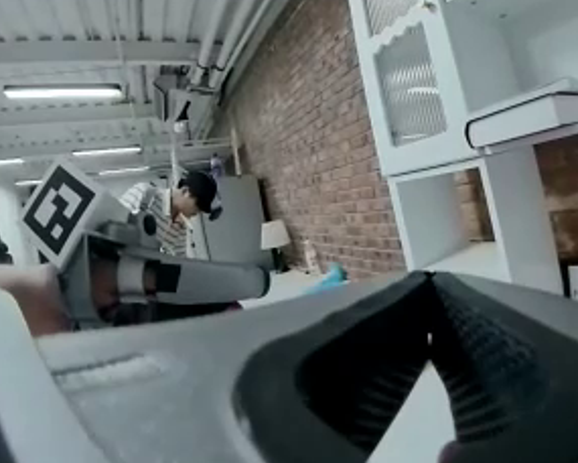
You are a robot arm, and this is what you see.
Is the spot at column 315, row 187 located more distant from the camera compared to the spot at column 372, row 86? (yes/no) yes
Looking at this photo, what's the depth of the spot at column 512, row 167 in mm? 489mm
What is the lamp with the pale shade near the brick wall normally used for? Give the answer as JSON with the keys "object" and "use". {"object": "lamp", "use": "lighting up a room or the area around it"}
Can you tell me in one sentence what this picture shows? A tilted close-up from a gripper with dark ribbed fingers shows a room with a brick wall, a white cabinet, a lamp, a black-and-white square marker and someone in a dark cap and striped top in the background.
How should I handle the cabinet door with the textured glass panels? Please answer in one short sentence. Open and close it gently by its frame so the glass doesn't get knocked or cracked.
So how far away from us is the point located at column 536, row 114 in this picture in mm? 305mm
